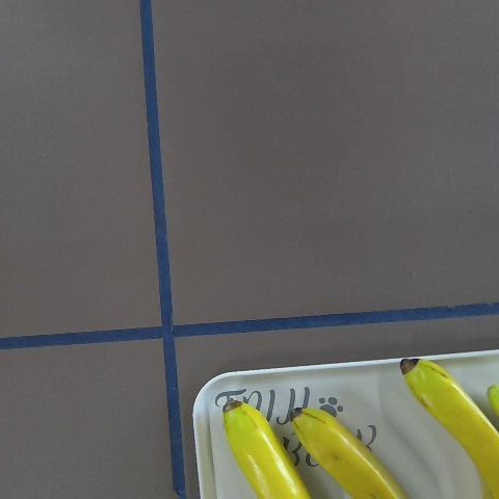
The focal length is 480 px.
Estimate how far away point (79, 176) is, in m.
0.42
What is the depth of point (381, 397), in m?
0.40
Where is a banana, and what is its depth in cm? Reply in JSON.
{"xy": [432, 385], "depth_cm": 36.6}
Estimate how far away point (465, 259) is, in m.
0.40
